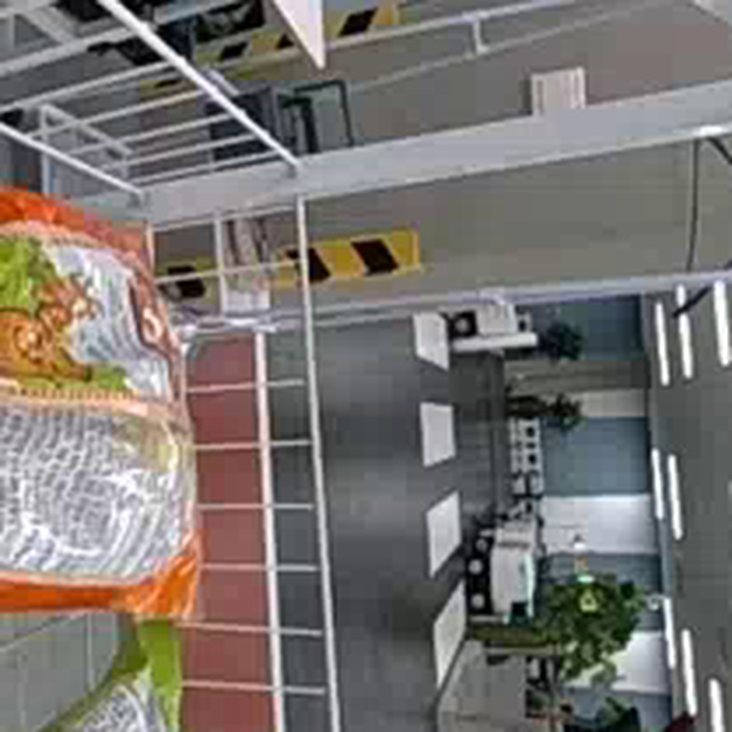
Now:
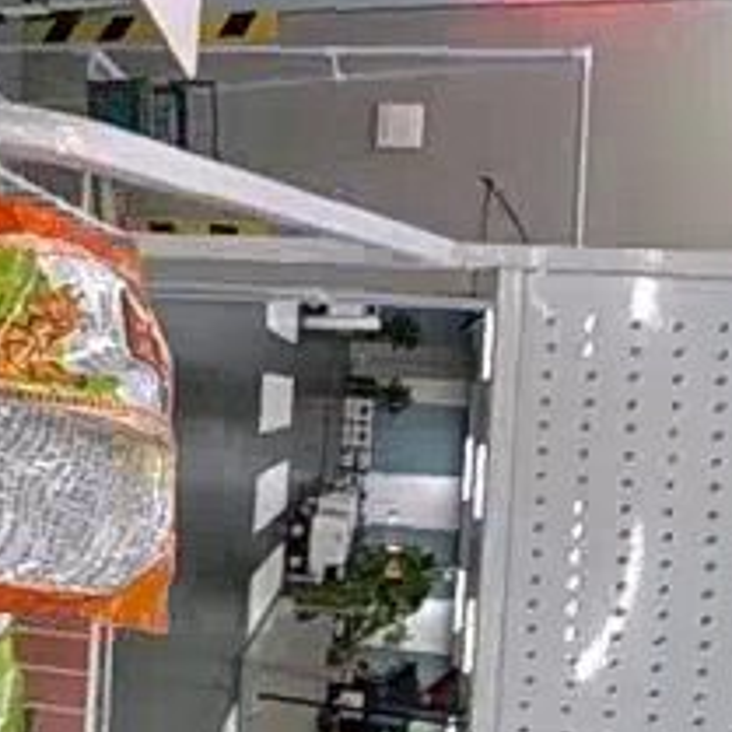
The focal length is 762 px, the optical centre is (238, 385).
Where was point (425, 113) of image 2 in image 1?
[585, 77]
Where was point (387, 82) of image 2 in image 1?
[535, 45]
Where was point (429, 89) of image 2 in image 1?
[582, 45]
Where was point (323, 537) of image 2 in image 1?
[505, 572]
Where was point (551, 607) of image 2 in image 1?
out of view
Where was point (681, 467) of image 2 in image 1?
out of view
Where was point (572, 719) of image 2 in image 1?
out of view
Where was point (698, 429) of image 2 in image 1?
out of view
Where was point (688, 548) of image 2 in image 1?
out of view
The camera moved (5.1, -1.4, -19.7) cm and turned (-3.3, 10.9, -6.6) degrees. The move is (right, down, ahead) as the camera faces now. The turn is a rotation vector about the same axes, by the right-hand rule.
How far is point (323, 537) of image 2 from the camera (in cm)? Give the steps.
Match in image 1: (505, 572)
Lens distortion: small
Corrected for the turn = (505, 572) rotated by (3.3, -10.9, 6.6) degrees = (329, 539)
Disparity in x = 329 - 323 = 6 px, too small to triangulate
Depth: about 856.8 cm
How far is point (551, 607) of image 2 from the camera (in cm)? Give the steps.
Match in image 1: out of view, so can't triangulate
Depth: about 46.9 cm
